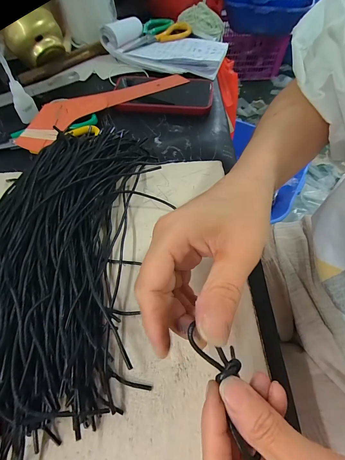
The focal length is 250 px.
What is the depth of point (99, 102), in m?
0.39
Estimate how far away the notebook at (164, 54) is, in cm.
46.9
